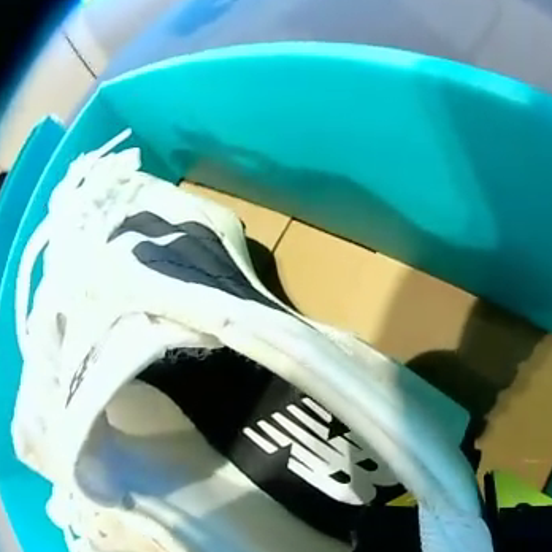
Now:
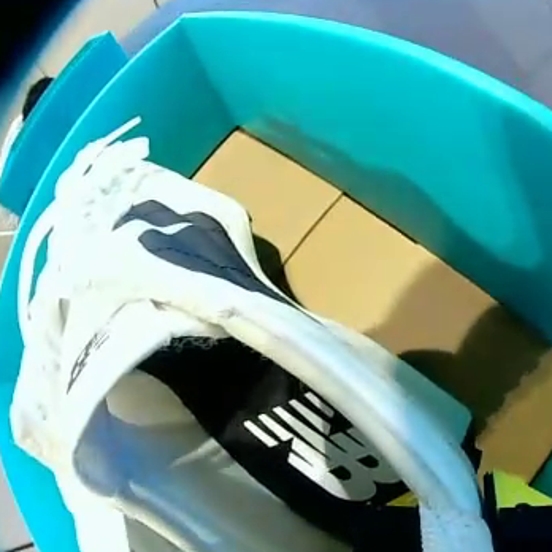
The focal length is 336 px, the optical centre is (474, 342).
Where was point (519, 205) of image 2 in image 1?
[466, 182]
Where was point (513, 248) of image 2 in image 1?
[475, 232]
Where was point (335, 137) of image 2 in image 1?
[272, 161]
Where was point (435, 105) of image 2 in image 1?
[348, 98]
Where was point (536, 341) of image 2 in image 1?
[529, 330]
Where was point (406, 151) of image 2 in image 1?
[339, 156]
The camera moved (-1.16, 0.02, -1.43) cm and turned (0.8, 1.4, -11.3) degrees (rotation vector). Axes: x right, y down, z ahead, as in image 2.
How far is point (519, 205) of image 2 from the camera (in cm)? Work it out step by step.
Match in image 1: (466, 182)
Lens distortion: too large to triangulate
Depth by eye: about 11.5 cm
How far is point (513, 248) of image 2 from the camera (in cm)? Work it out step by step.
Match in image 1: (475, 232)
Lens distortion: small
With the camera's turn undone = (475, 232) rotated by (-0.8, -1.4, 11.3) degrees = (488, 239)
Parallax in x = 488 - 513 = -25 px
Pixels from centre = 488 - 474 = 14 px
Depth = (focal length * move right - pixels from centre * move ahead) / parallax = (336 * (-1.16) - 14 * (-1.43)) / (-25) = (-389.76 - (-20.02)) / (-25) = -369.74 / (-25) = 14.8 cm
